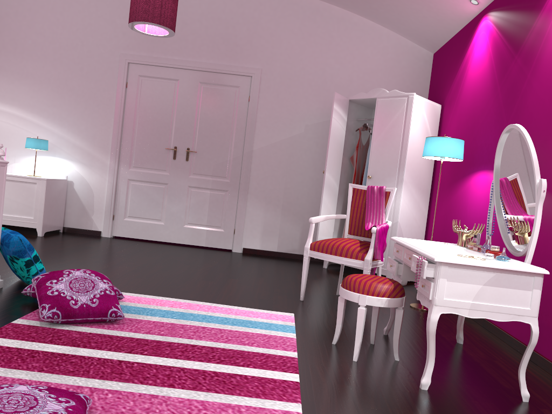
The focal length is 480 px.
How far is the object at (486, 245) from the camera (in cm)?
246.4
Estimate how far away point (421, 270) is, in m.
2.145
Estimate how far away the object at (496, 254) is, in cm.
230.8
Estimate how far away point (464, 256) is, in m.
2.183
